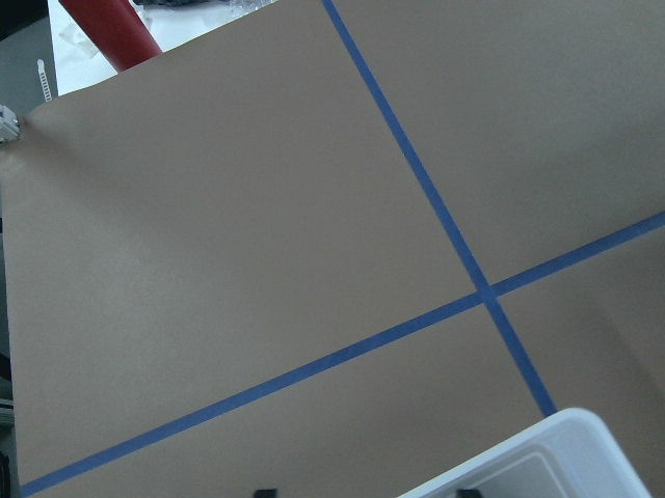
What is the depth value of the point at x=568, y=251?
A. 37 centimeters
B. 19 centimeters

A.

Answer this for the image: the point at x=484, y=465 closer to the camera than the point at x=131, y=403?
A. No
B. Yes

B.

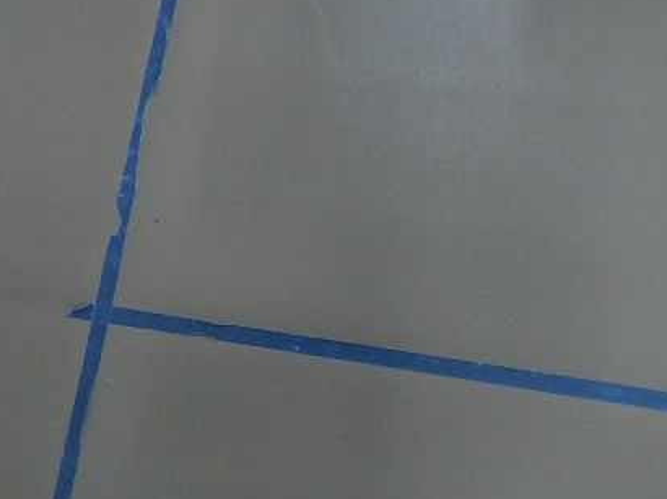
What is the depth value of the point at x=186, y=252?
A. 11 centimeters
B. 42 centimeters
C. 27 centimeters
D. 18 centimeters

B.

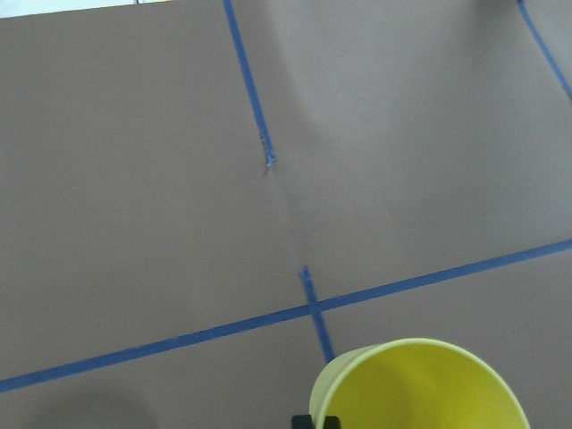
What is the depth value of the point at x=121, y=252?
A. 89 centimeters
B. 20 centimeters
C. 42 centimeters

C.

